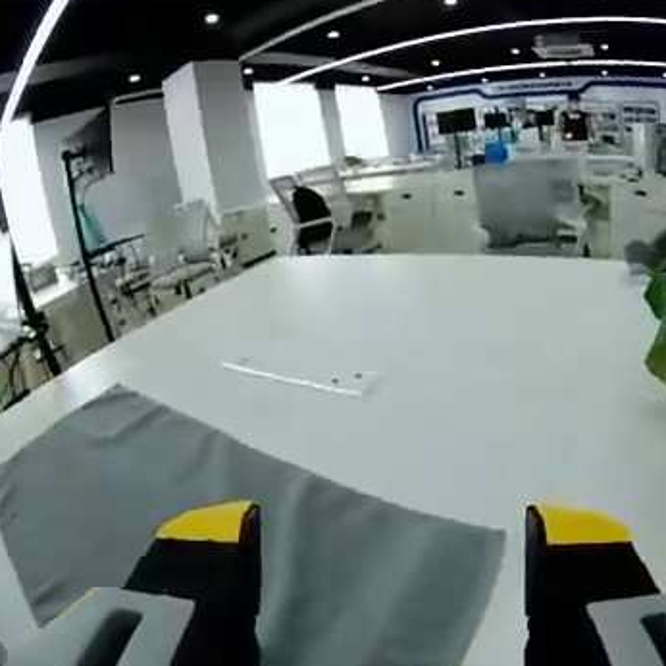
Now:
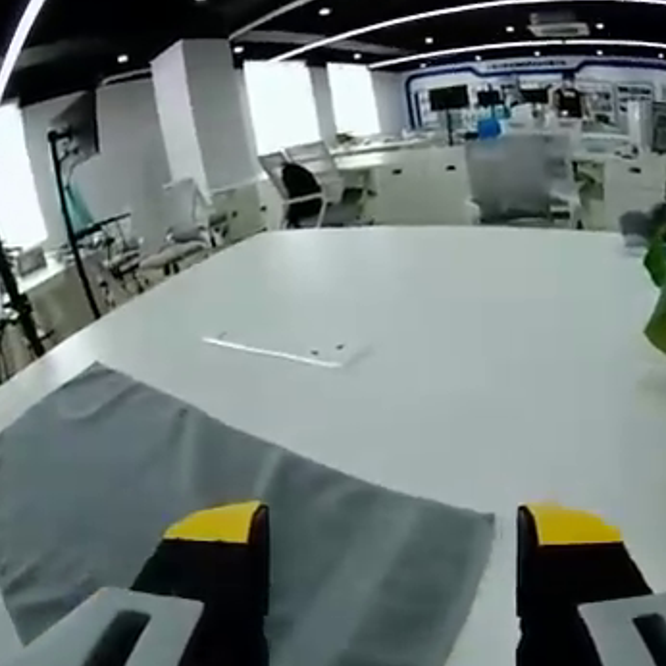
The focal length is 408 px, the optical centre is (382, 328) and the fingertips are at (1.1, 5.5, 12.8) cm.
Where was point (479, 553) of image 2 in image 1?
[491, 564]
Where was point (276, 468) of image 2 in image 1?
[301, 490]
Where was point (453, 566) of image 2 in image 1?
[467, 577]
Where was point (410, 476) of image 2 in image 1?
[427, 497]
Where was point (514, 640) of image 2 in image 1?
[523, 639]
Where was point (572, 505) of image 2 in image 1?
[580, 507]
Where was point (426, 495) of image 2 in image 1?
[442, 514]
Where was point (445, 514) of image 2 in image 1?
[460, 531]
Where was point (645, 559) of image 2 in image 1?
[651, 561]
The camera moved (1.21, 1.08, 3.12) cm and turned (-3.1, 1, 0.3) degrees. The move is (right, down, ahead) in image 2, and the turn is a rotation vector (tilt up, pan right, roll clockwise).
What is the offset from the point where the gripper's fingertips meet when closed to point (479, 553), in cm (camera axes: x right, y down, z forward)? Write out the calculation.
Same point in image 1: (491, 564)
Lens distortion: too large to triangulate
Depth by eye ≈ 25.2 cm
Right of the camera ≈ 6.9 cm
Down from the camera ≈ 15.9 cm
Offset = (right, down, depth) - fingertips = (6.9, 15.9, 25.2) - (1.1, 5.5, 12.8) = (5.8, 10.4, 12.4) cm
Would the fingertips close on that exact spot? no
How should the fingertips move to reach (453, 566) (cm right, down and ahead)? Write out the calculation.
Same point in image 1: (467, 577)
Lens distortion: too large to triangulate
Depth by eye ≈ 24.6 cm
Right of the camera ≈ 4.9 cm
Down from the camera ≈ 16.6 cm
Offset = (right, down, depth) - fingertips = (4.9, 16.6, 24.6) - (1.1, 5.5, 12.8) = (3.8, 11.1, 11.8) cm
Would the fingertips close on that exact spot? no
